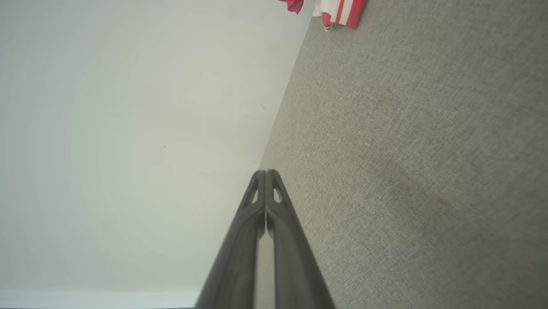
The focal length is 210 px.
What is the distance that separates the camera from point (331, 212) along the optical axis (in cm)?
21.0

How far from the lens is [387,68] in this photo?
17.7 cm

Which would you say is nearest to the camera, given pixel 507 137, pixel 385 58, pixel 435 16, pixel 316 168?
pixel 507 137

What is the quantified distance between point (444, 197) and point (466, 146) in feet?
0.101

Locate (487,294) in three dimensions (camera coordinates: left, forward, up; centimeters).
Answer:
(-10.2, 9.5, -6.0)

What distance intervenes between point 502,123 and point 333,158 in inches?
5.35

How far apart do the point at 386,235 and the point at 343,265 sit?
0.173 ft

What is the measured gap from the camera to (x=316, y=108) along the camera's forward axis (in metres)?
0.291

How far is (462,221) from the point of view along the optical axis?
11.0 cm

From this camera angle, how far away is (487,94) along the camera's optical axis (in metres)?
0.108

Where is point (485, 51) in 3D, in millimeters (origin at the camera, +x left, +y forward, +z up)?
(-117, 111, 66)

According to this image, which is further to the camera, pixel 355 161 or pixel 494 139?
pixel 355 161

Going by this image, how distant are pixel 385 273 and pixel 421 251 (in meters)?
0.032

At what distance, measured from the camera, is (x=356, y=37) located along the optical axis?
0.232 m

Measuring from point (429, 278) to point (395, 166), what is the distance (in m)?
0.074

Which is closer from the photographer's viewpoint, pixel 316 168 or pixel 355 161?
pixel 355 161

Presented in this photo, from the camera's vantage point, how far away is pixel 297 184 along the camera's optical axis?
0.956ft

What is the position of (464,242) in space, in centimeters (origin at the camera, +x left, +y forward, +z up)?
(-10.0, 10.8, -3.8)

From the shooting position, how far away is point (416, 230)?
0.131 m

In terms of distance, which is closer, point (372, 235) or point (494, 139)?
point (494, 139)

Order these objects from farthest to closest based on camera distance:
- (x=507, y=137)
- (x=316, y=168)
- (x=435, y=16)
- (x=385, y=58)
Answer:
(x=316, y=168)
(x=385, y=58)
(x=435, y=16)
(x=507, y=137)

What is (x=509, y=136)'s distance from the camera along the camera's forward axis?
0.318 ft

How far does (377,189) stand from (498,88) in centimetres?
9.1
